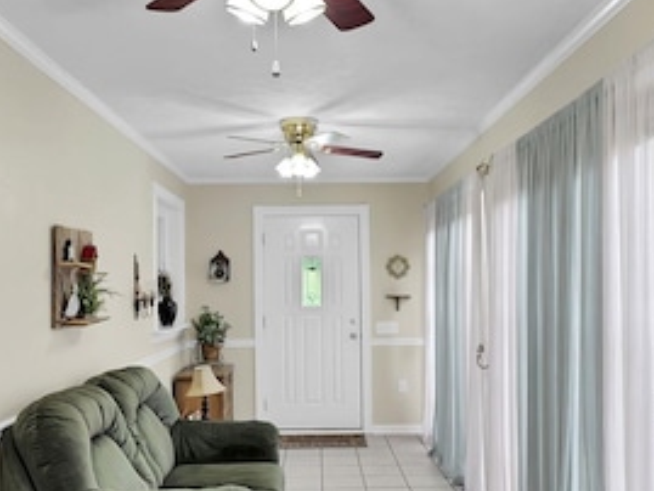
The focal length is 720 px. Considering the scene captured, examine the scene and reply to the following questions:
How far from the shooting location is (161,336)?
568 cm

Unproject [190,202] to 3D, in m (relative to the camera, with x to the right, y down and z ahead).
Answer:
(-1.32, -0.40, 6.99)

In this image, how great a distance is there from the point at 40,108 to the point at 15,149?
0.36 meters

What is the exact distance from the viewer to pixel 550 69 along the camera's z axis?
3.44 metres

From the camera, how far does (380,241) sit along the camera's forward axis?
7002 mm

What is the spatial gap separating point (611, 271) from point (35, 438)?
7.36 feet

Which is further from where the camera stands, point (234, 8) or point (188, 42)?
point (188, 42)

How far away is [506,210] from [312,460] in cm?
306

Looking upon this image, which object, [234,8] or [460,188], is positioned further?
[460,188]

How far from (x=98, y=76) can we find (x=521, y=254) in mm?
2311

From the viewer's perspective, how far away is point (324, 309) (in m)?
7.00

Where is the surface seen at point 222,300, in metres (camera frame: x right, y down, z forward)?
(-1.02, 0.54, 6.95)

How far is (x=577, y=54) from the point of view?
3111 mm

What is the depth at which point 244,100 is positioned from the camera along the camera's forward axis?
411 cm

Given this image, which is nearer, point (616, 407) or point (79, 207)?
point (616, 407)

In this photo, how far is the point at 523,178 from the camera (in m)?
3.62

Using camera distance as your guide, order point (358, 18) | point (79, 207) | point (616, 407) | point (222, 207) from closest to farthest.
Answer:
point (358, 18) → point (616, 407) → point (79, 207) → point (222, 207)

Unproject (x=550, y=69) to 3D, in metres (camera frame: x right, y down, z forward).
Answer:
(1.05, -0.82, 3.44)

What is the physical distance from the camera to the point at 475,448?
4763 mm

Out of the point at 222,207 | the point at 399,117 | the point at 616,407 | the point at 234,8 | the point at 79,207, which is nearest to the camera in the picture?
the point at 234,8

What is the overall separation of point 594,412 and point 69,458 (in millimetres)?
2019

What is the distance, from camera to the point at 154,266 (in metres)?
5.46

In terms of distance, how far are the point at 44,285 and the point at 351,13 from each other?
1988 millimetres
